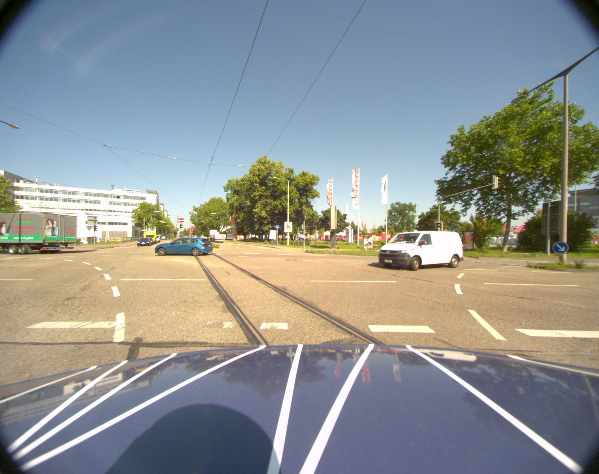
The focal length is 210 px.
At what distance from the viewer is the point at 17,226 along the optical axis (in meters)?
18.7

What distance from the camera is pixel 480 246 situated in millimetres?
27086

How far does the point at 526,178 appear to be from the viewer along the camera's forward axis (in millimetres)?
17770

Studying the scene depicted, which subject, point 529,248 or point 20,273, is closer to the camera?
point 20,273

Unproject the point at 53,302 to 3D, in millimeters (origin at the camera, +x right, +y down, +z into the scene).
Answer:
(-6256, 1597, 5336)

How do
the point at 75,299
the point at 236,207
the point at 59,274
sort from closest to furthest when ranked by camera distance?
the point at 75,299 < the point at 59,274 < the point at 236,207

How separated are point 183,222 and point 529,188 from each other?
124 ft

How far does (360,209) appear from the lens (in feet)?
117

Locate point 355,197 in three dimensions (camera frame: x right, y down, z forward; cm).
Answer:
(807, -624, 3126)

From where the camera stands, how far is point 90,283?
7.46 m

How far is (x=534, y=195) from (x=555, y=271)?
15.3 metres

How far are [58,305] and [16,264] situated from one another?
12.3m

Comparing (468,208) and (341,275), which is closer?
(341,275)

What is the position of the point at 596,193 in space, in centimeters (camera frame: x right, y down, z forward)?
(3128, -481, 2227)

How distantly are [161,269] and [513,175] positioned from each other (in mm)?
28157

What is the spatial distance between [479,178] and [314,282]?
75.2 feet

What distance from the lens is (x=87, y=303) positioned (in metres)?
5.29

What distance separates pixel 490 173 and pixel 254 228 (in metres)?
46.0

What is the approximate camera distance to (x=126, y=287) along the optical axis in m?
6.87

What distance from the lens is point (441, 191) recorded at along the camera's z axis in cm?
2136

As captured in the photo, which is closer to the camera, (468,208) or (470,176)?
(470,176)

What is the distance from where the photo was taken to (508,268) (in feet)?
40.9

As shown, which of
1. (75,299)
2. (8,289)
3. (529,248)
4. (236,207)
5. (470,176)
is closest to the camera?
(75,299)
